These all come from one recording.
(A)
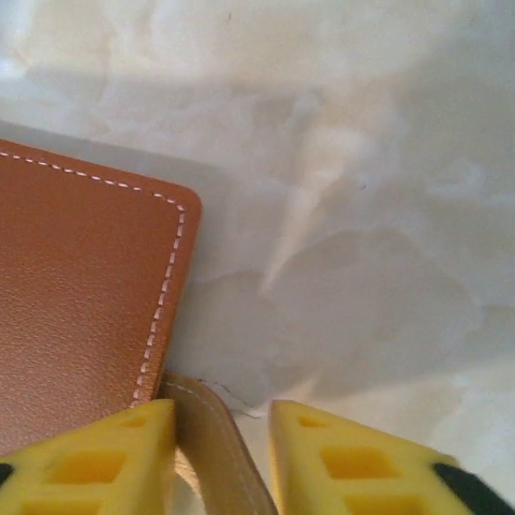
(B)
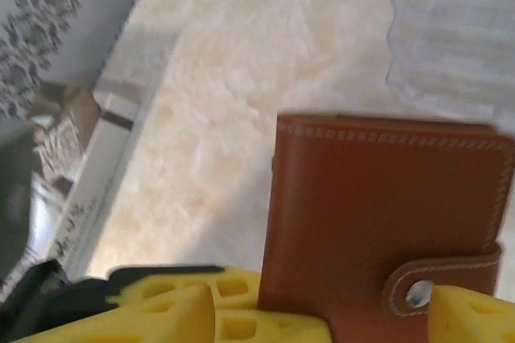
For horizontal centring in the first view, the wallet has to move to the right.
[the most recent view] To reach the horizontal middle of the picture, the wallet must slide left.
